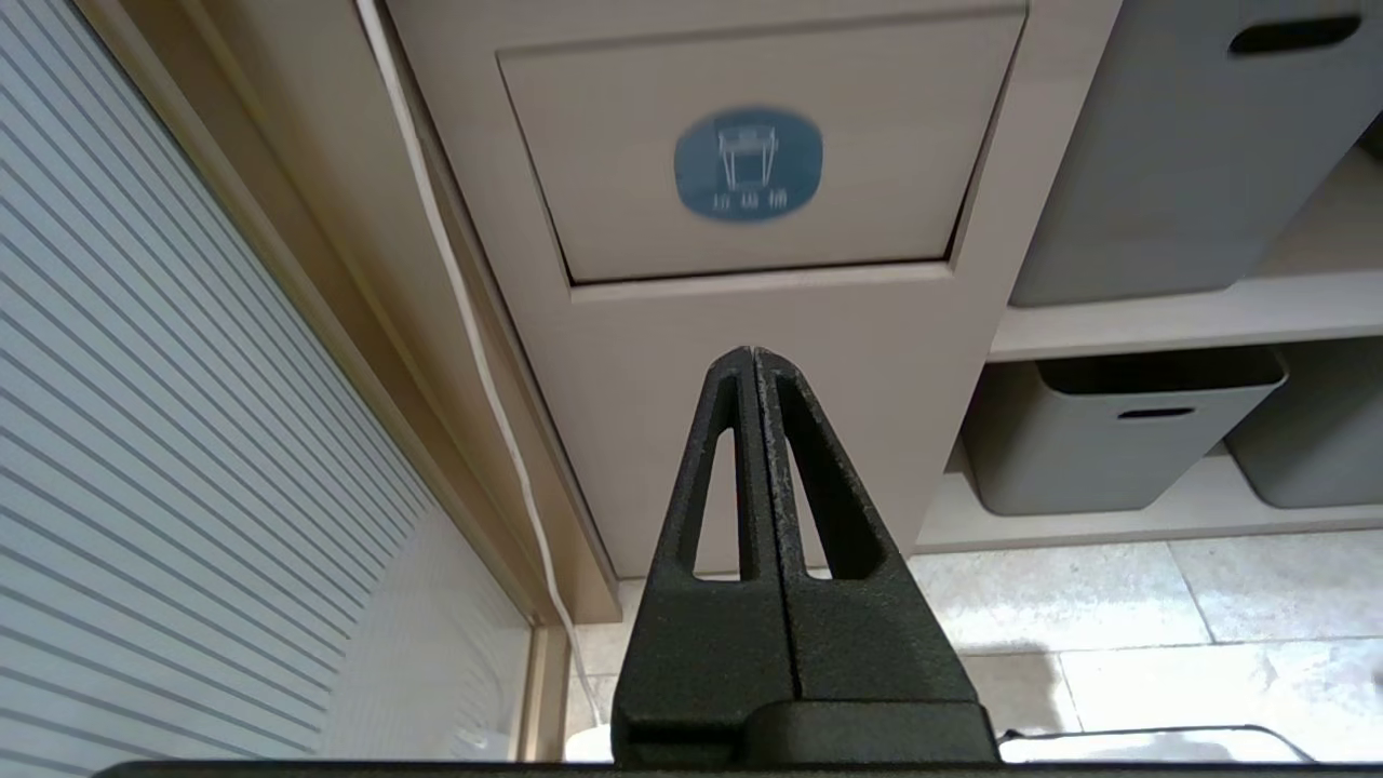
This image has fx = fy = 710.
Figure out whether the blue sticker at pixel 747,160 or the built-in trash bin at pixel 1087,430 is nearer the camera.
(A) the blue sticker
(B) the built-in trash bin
A

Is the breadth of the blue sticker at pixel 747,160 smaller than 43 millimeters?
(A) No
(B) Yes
A

